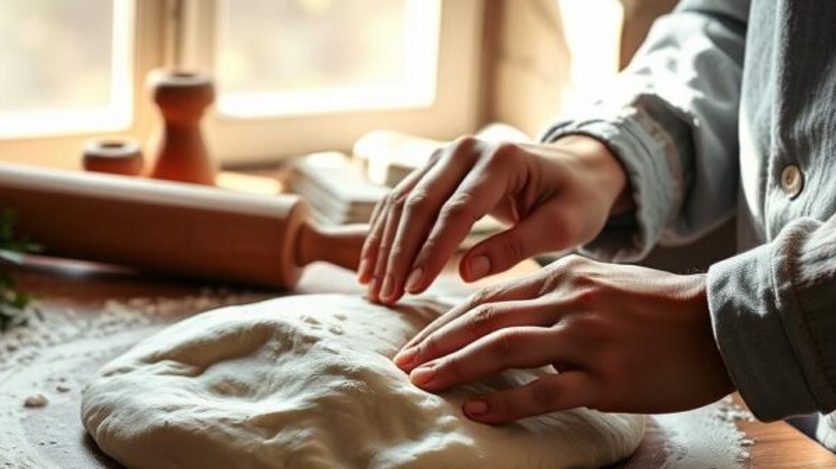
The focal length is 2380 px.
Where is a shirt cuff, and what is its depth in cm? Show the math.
Position in the image: (759, 332)
Opposite edges: (740, 253), (782, 416)
Span in pixels = sqrt((782 - 740)**2 + (416 - 253)**2) = 168 px
Physical span ~ 9.2 cm
Distance = focal length * physical span / span in pixels = 2380 * 9.2 / 168 = 130.3 cm
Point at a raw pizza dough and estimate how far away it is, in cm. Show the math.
Position in the image: (323, 411)
Opposite edges: (91, 385), (636, 445)
Span in pixels = sqrt((636 - 91)**2 + (445 - 385)**2) = 548 px
Physical span ~ 31.6 cm
Distance = focal length * physical span / span in pixels = 2380 * 31.6 / 548 = 137.2 cm
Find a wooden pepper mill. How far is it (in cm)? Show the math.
Position in the image: (181, 126)
Opposite edges: (178, 70), (186, 182)
Span in pixels = sqrt((186 - 178)**2 + (182 - 70)**2) = 112 px
Physical span ~ 8.7 cm
Distance = focal length * physical span / span in pixels = 2380 * 8.7 / 112 = 184.9 cm
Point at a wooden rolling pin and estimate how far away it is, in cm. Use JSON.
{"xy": [87, 211], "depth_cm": 171.4}
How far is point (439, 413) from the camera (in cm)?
136.5
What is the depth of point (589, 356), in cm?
133.1
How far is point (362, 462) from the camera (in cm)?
134.6
